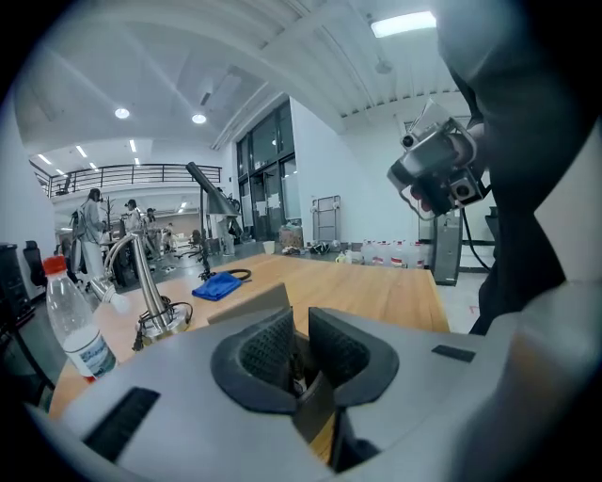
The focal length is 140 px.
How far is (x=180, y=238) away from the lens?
398.8 centimetres

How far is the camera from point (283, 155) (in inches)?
142.14

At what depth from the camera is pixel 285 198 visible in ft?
12.82

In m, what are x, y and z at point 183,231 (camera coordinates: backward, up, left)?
(-4.464, 0.324, 4.435)

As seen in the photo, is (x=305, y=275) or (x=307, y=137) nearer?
(x=305, y=275)

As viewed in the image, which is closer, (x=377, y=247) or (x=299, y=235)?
(x=377, y=247)

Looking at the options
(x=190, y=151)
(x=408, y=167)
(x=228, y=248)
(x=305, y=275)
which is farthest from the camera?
(x=190, y=151)

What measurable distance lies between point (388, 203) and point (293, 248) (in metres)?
2.03

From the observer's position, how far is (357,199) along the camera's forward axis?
242.1cm

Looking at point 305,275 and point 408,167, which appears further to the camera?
point 305,275

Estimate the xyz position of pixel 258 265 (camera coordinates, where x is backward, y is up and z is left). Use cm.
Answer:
(-74.3, -14.2, 23.4)

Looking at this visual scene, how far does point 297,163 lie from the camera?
120.31 inches

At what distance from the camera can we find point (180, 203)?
4.35 meters

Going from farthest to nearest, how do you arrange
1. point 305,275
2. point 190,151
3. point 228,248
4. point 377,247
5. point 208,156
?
point 208,156, point 190,151, point 228,248, point 377,247, point 305,275

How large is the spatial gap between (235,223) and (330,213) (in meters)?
3.59

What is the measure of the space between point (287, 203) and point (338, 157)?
6.163 ft

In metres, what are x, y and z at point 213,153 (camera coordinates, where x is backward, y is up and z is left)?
(-5.021, 3.714, 3.777)

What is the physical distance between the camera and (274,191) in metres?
4.18

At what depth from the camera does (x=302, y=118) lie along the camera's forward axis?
273.6 cm

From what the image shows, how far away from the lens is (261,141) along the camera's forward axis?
163.58 inches

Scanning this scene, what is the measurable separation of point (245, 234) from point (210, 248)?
5.765ft

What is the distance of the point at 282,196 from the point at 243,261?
3.36 metres

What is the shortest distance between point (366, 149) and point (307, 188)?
4.739 feet
